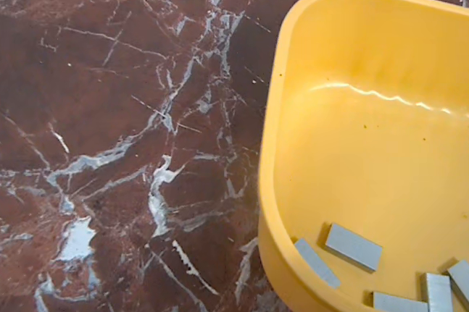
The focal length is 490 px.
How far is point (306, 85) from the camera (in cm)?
28.5
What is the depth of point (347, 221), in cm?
25.4
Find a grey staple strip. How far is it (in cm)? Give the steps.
Location: (346, 242)
Edges: (328, 234), (379, 261)
Span in pixels = sqrt((379 - 328)^2 + (261 - 234)^2) = 58 px
Real span: about 2.7 cm
Depth = focal length * real span / span in pixels = 490 * 2.7 / 58 = 22.8 cm
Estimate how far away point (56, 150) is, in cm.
25.3
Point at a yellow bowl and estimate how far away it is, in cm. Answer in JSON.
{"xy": [394, 71], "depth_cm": 28.8}
